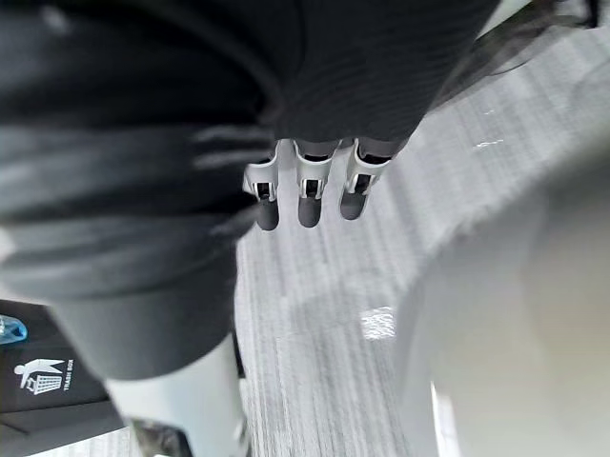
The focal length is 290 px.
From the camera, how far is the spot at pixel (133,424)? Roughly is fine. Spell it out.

Six centimetres

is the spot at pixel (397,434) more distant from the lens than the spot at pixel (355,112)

Yes

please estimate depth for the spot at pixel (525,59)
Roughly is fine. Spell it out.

Fifty-five centimetres

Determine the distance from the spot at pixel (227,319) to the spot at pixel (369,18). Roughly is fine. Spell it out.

Seven centimetres

